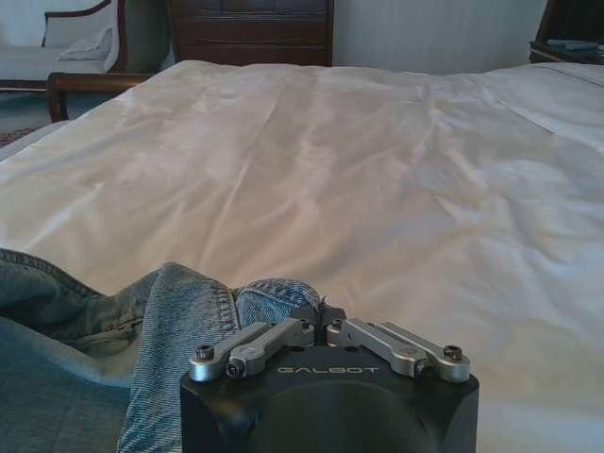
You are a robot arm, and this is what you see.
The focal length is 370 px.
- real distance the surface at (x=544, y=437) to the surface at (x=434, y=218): 28.3 centimetres.
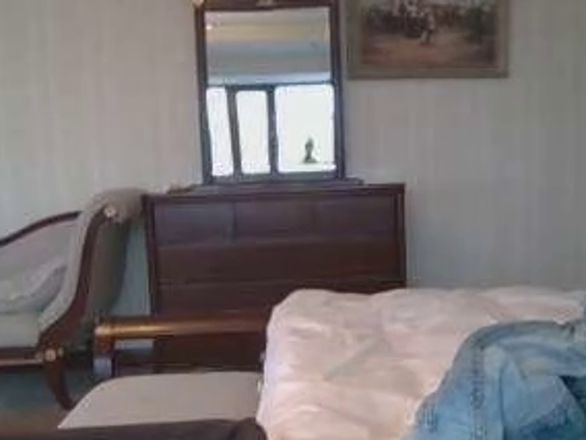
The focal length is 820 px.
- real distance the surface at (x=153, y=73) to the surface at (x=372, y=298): 242.1 centimetres.
